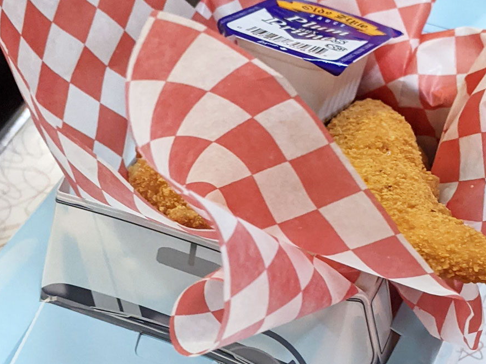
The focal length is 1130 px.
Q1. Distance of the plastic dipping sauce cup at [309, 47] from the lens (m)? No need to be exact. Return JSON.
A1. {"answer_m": 0.38}

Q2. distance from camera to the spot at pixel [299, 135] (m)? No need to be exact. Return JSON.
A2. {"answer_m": 0.32}

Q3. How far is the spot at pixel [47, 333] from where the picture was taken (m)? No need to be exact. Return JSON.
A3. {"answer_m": 0.37}

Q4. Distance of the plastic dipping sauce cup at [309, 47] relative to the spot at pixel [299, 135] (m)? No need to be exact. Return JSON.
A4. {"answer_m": 0.08}

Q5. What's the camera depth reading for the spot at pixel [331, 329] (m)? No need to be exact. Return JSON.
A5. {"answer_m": 0.35}

